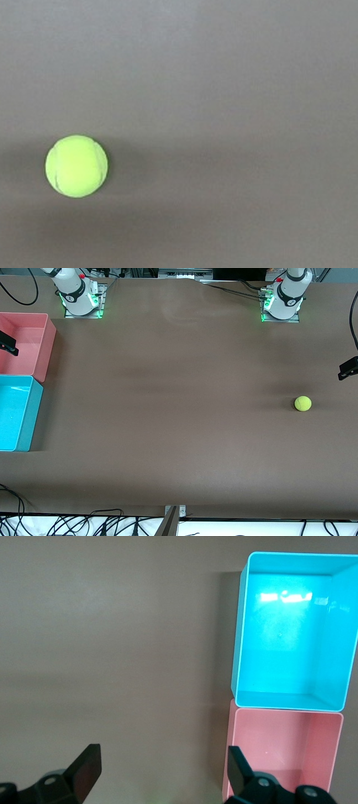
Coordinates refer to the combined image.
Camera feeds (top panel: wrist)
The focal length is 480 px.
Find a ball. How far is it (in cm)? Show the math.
Pixel: (78, 167)
Edge pixels: (45, 166), (109, 166)
Apparent span = 109 - 45 = 64 px
Real span: about 6.5 cm
Distance from the camera = focal length * real span / apparent span = 480 * 6.5 / 64 = 48.8 cm
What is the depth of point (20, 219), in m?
0.531
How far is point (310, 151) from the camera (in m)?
0.529
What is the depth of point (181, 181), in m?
0.530
